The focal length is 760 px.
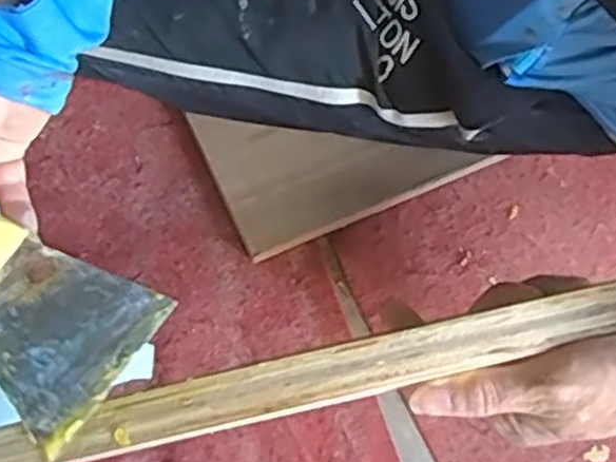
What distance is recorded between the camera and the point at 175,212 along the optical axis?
512 mm

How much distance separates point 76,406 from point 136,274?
13.5cm

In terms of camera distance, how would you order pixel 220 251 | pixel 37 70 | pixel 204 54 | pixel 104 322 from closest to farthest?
pixel 37 70, pixel 104 322, pixel 204 54, pixel 220 251

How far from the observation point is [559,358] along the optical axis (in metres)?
0.38

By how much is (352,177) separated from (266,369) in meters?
0.17

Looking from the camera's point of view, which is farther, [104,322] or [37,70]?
[104,322]

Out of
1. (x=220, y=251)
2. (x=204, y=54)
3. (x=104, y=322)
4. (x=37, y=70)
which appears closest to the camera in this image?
(x=37, y=70)

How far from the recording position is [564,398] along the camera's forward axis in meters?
0.37

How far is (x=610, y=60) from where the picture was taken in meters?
0.38

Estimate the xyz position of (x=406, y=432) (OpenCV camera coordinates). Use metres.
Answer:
(0.060, 0.128, 0.505)

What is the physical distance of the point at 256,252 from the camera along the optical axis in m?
0.49

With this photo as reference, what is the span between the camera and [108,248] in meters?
0.50

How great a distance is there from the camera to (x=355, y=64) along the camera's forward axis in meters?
0.42

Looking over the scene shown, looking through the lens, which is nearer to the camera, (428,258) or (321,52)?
(321,52)

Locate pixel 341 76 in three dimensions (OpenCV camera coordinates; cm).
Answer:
(1.7, -8.6, 42.4)

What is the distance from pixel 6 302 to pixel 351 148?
24.6 cm

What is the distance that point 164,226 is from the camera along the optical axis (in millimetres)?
509

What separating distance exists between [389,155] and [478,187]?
71mm

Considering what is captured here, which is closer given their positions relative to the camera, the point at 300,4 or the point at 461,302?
the point at 300,4

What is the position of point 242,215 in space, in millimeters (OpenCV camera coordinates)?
(-44, -10, 497)

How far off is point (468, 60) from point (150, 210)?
0.23 m

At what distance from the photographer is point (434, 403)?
38.7 centimetres

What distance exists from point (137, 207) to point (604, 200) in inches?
12.57
